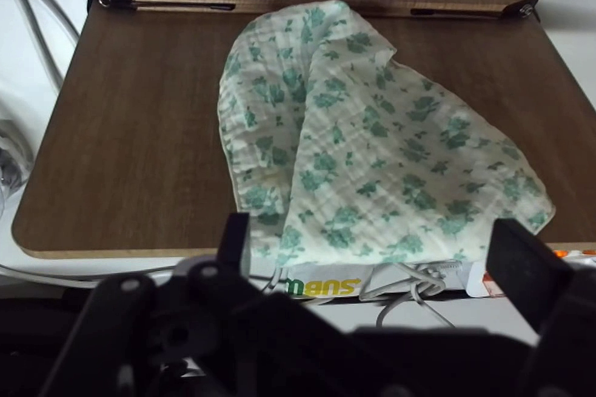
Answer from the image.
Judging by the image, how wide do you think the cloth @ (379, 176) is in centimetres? About 18 cm
